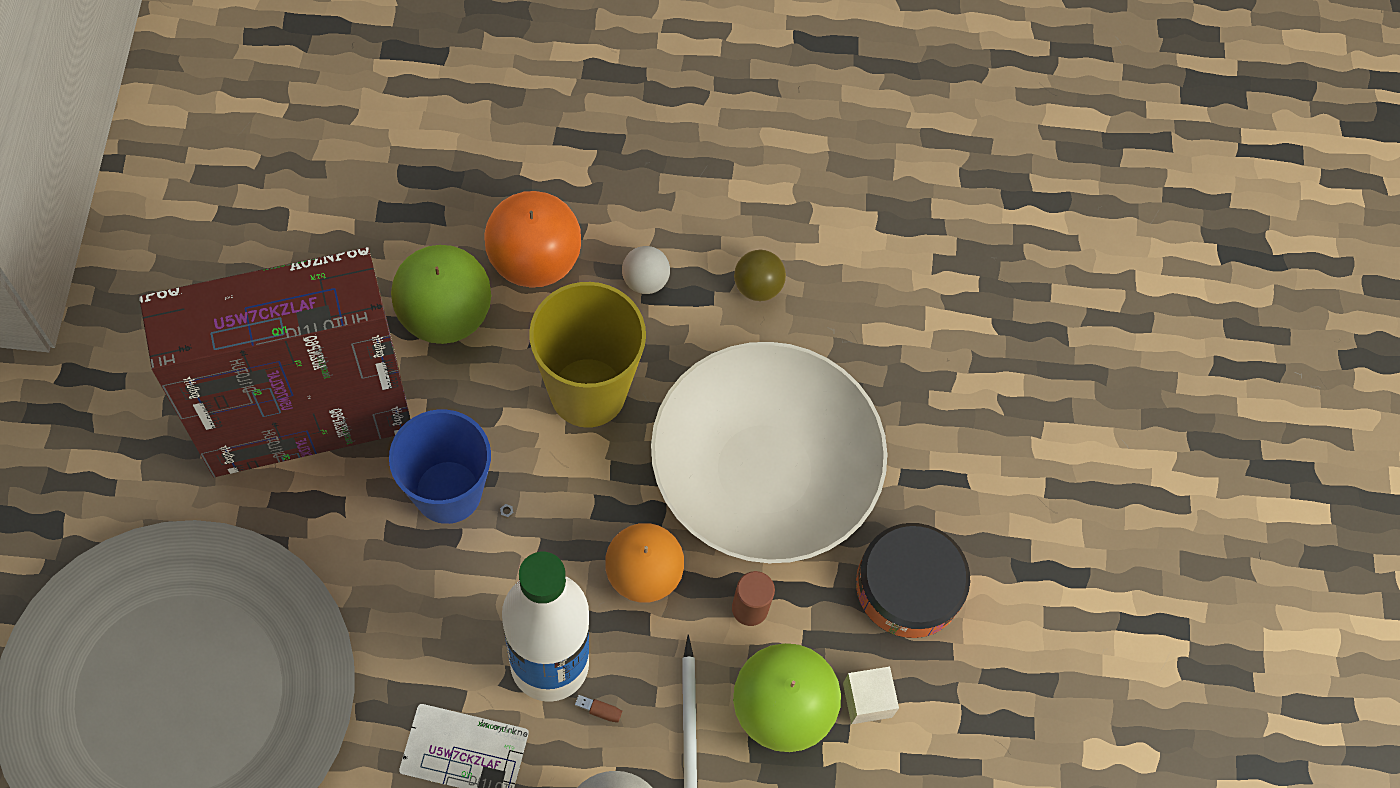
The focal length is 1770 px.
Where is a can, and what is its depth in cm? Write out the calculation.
Location: (912, 580)
Edge pixels: (887, 631), (938, 529)
Size in the image = √((938 − 887)² + (631 − 529)²) = 114 px
Physical size ≈ 8.9 cm
Distance from the camera = focal length × physical size / size in the image = 1770 × 8.9 / 114 = 138.2 cm
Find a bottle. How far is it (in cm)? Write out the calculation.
Location: (546, 629)
Edge pixels: (503, 626), (588, 626)
Size in the image = 588 − 503 = 85 px
Physical size ≈ 5.8 cm
Distance from the camera = focal length × physical size / size in the image = 1770 × 5.8 / 85 = 120.8 cm
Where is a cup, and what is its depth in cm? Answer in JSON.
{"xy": [441, 464], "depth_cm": 140.3}
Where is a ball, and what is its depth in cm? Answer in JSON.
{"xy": [760, 275], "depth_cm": 144.3}
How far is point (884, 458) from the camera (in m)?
1.380
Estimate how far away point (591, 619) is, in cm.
136.5
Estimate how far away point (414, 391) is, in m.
1.430
